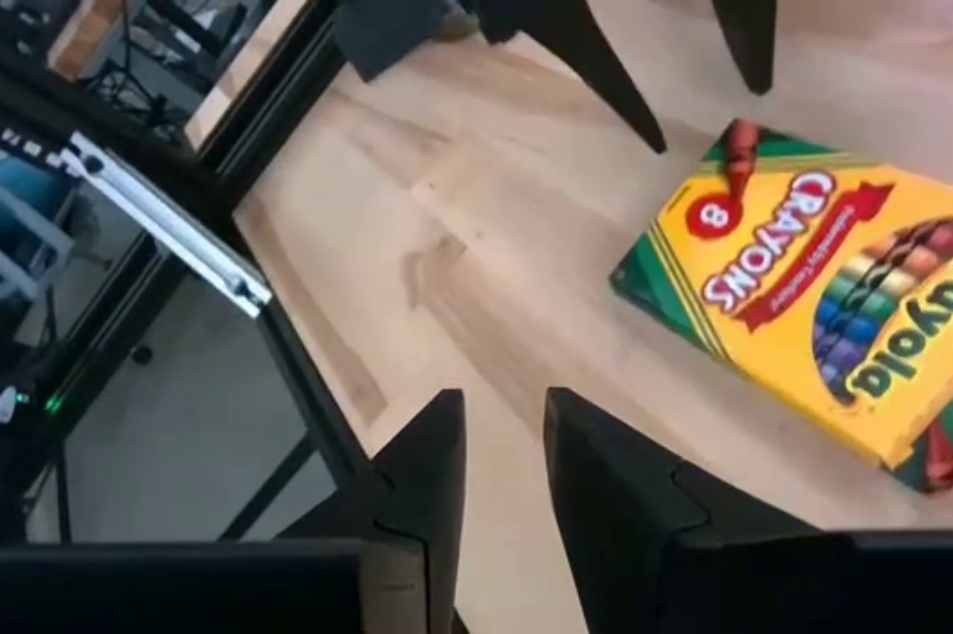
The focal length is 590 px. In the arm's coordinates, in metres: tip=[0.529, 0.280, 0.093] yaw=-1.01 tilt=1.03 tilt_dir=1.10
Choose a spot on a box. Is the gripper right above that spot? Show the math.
Box: at (831, 296)
Spot straight below the gripper: (699, 496)
Error right in the picture ≈ 0.048 m
Error up in the picture ≈ 0.048 m
Picture right, in the arm's axes = (cos(yaw), sin(yaw)) = (cos(-1.01), sin(-1.01)) = (0.532, -0.847)
Picture up, in the arm's axes = (-sin(yaw), cos(yaw)) = (0.847, 0.532)
Move = error right × picture right + error up × picture up = 0.048 × (0.532, -0.847) + 0.048 × (0.847, 0.532) = (0.066, -0.015) m
Target = tip + move = (0.529, 0.280) + (0.066, -0.015) = (0.595, 0.265) m
Distance to move = √(0.066² + (-0.015)²) = 0.068 m
Lined up (within 0.02 m)? 0.068 ≥ 0.02, so no
